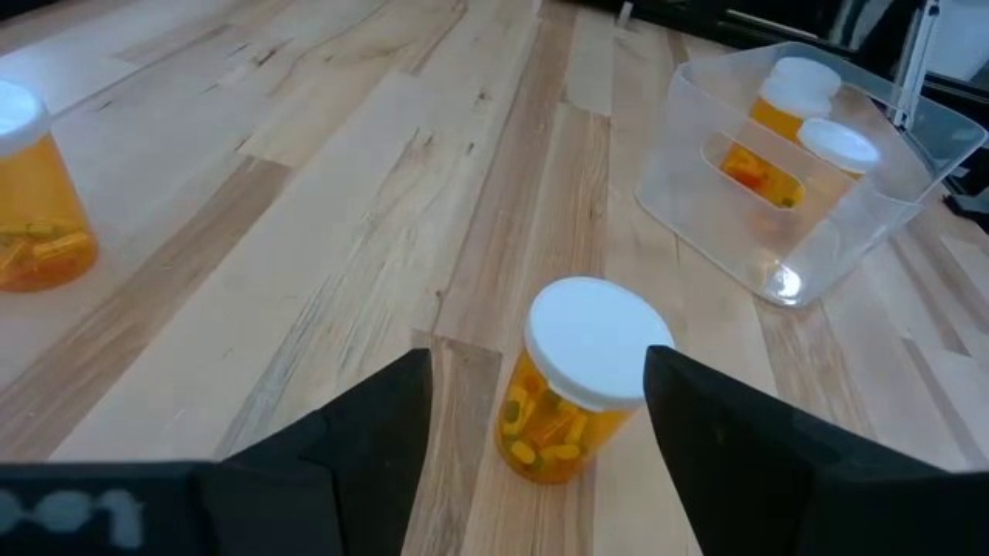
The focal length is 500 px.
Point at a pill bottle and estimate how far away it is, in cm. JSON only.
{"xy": [575, 394], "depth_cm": 14.2}
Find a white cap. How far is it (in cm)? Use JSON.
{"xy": [595, 325], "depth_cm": 15.5}
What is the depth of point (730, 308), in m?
0.279
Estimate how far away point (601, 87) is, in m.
0.448
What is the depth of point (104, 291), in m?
0.204
